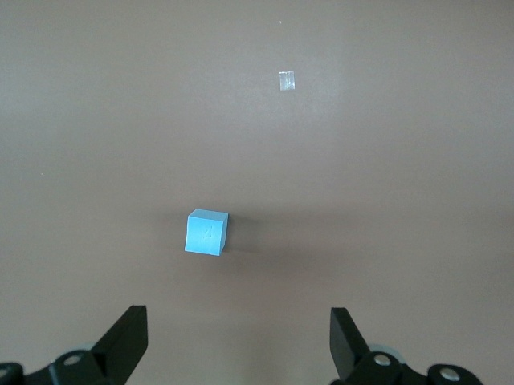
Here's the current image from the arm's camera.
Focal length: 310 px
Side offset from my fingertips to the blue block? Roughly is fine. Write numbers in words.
Eight centimetres left.
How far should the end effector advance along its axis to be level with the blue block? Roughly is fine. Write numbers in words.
Thirty-four centimetres.
